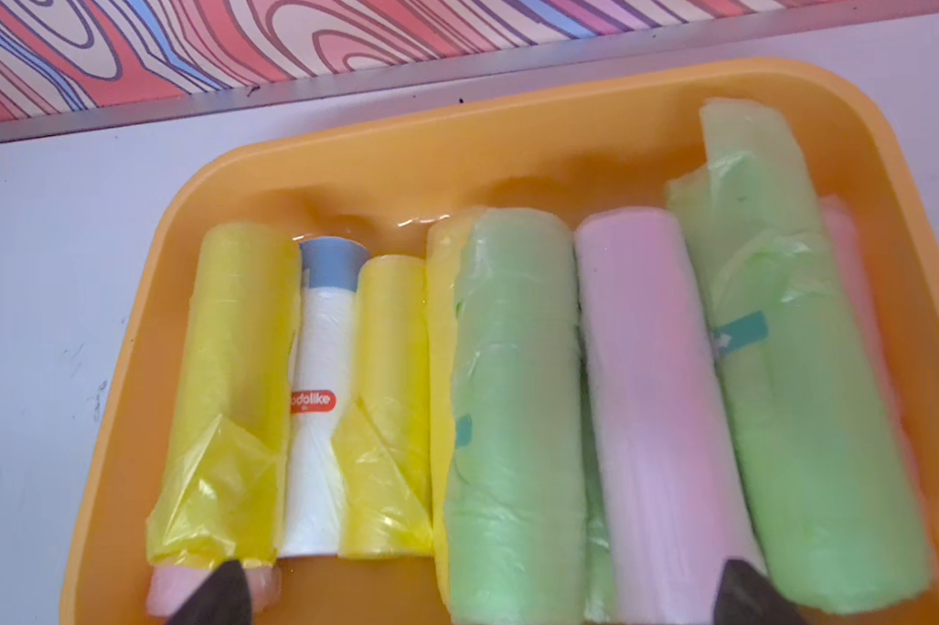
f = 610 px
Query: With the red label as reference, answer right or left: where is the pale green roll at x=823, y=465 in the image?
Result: right
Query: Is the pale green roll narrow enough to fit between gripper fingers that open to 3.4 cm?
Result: nope
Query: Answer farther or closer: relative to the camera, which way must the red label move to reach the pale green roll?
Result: closer
